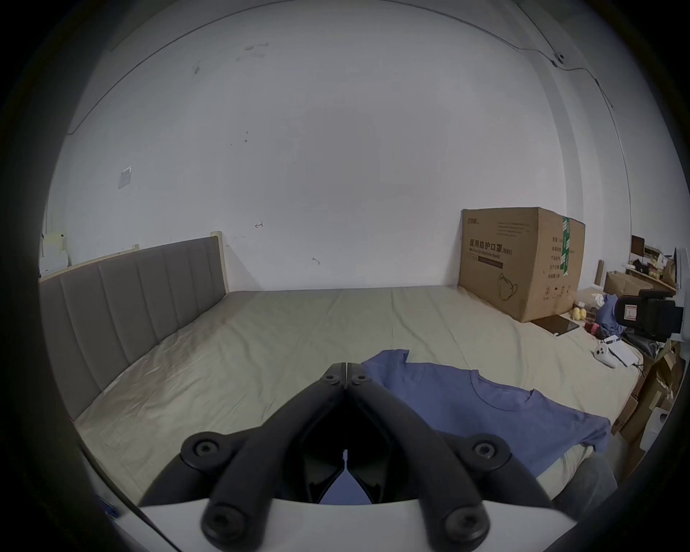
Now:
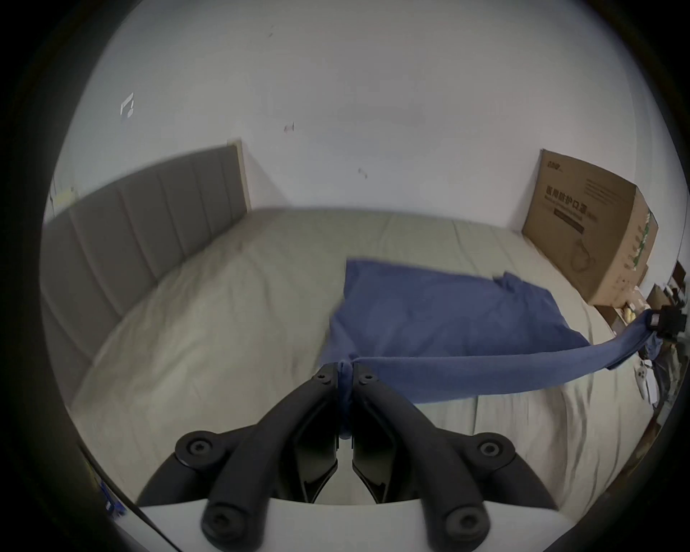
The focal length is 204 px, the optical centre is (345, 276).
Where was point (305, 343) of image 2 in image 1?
[274, 375]
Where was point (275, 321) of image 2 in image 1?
[253, 364]
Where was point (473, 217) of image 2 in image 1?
[410, 283]
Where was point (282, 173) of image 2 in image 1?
[254, 262]
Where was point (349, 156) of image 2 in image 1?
[305, 248]
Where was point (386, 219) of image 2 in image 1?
[336, 295]
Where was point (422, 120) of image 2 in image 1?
[358, 213]
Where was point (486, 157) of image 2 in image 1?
[413, 231]
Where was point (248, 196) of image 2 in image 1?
[226, 281]
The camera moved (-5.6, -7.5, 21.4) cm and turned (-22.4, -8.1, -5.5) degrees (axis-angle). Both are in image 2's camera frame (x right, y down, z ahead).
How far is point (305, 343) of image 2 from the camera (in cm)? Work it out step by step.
Same point in image 1: (274, 375)
Lens distortion: too large to triangulate
Estimated depth ~ 33.0 cm
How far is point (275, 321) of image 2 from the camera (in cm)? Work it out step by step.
Same point in image 1: (253, 364)
Lens distortion: too large to triangulate
Estimated depth ~ 36.8 cm
